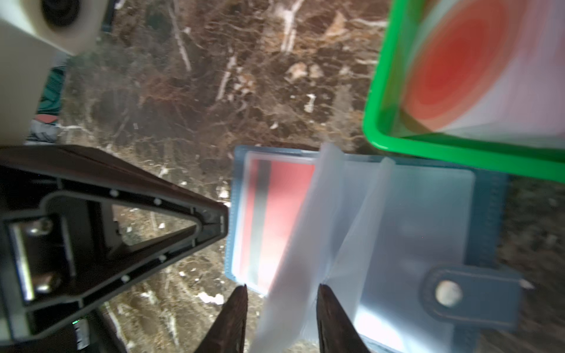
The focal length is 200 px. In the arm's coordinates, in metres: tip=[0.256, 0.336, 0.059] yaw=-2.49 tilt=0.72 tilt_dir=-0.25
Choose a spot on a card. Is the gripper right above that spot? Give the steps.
Card: at (477, 70)
Where the gripper would land: (314, 265)
Error right in the image: about 0.078 m
Error up in the image: about 0.087 m
Image right, in the arm's axes = (cos(yaw), sin(yaw)) = (cos(-2.49), sin(-2.49)) = (-0.795, -0.606)
Image up, in the arm's axes = (-sin(yaw), cos(yaw)) = (0.606, -0.795)
Move = error right * image right + error up * image up = 0.078 * (-0.795, -0.606) + 0.087 * (0.606, -0.795) = (-0.009, -0.116) m
New position = tip + move = (0.256, 0.336) + (-0.009, -0.116) = (0.247, 0.220) m
Distance to move = sqrt((-0.009)^2 + (-0.116)^2) = 0.116 m
Lined up (within 0.02 m)? 0.116 >= 0.02, so no
